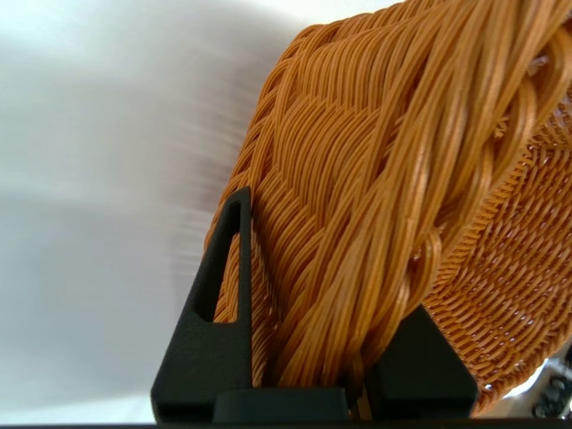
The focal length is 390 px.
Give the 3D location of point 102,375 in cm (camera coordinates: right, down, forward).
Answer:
(-9.4, 8.3, 18.9)

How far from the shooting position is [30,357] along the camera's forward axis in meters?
0.164

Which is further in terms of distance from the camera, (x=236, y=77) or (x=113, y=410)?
(x=113, y=410)

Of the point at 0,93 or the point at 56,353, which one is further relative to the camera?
the point at 56,353

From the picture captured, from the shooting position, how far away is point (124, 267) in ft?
0.580

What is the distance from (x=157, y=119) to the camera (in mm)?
163

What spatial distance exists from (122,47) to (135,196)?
6.1cm

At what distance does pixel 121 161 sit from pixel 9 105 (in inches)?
1.73

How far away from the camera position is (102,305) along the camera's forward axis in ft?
0.580

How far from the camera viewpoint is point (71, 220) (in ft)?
0.510

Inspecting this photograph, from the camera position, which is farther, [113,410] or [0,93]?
[113,410]

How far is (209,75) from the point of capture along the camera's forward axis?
0.170 m

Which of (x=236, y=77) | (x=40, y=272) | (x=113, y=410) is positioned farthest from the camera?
(x=113, y=410)

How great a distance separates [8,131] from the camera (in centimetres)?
13.2

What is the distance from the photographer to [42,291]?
15.8cm

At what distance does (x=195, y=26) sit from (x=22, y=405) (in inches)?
7.44

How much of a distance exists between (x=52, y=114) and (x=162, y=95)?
0.143 ft

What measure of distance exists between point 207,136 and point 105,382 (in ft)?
0.449

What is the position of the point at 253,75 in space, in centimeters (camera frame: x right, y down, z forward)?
(-1.6, -6.6, 18.3)

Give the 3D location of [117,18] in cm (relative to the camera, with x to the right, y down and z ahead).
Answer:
(-6.4, -7.4, 14.1)

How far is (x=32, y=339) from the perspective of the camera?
0.162m

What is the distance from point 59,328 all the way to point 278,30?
0.172m

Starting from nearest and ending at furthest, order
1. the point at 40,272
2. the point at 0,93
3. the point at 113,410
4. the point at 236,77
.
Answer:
the point at 0,93 → the point at 40,272 → the point at 236,77 → the point at 113,410
